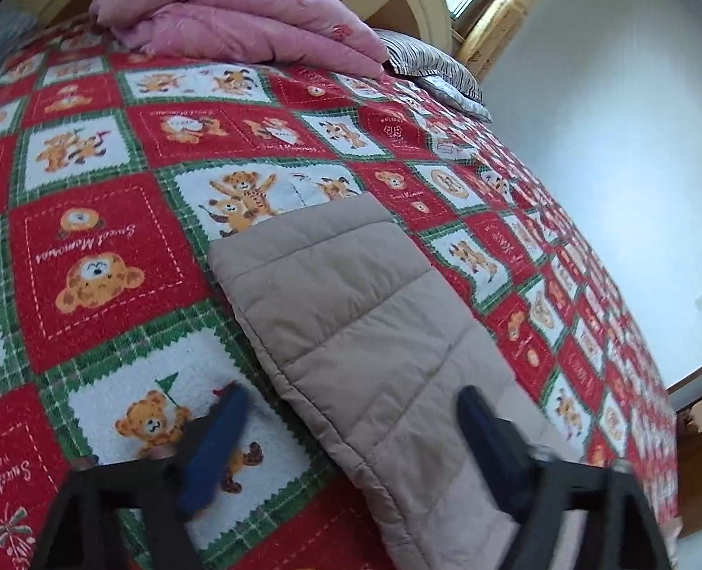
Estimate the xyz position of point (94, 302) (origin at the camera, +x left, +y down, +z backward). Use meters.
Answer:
(0.096, 0.005, -0.087)

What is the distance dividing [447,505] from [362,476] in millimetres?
42

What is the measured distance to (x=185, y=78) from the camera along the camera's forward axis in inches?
8.33

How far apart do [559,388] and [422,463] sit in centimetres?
20.5

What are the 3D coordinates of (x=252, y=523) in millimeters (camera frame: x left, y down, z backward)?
(32, 76, -74)

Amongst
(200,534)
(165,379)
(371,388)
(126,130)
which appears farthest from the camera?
(126,130)

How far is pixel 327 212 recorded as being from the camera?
0.163 meters

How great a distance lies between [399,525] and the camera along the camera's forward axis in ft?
0.286

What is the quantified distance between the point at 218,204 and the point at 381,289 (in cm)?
9.3

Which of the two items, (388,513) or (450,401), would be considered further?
(450,401)

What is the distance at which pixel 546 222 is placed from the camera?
20.80 inches

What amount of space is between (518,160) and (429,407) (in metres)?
1.182

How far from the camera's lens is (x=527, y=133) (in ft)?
5.106

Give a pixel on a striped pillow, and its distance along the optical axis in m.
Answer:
(441,70), 0.854 m

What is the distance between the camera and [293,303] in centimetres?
12.1

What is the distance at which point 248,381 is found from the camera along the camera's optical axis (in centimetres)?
10.4

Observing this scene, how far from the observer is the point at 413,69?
75.4 cm

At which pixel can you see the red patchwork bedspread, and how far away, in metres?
[96,260], 0.095 metres

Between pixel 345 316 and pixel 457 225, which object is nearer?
pixel 345 316
